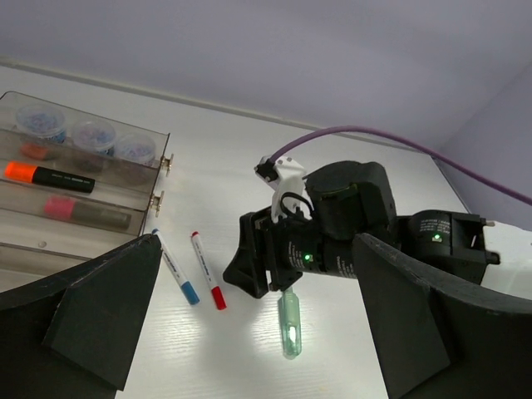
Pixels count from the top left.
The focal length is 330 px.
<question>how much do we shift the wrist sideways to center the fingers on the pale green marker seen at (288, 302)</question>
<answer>Best guess: 3.6 centimetres to the right.</answer>
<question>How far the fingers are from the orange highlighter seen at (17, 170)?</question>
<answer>Approximately 43.1 centimetres.</answer>
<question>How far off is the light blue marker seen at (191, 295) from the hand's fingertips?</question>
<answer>Roughly 31.1 centimetres.</answer>
